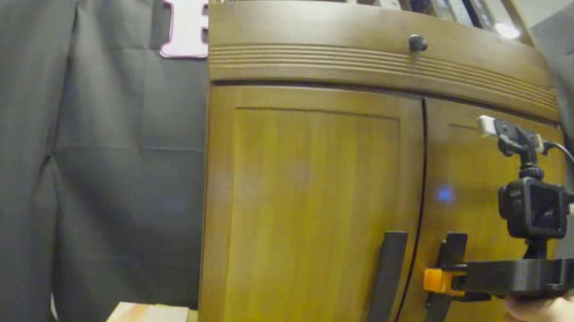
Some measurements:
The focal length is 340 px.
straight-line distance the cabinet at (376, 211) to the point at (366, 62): 23.3 centimeters.
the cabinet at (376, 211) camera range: 43.8 centimeters.
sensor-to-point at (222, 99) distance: 44.5 centimeters.
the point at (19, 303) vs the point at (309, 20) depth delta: 12.8 centimeters.
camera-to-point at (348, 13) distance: 45.6 centimeters.
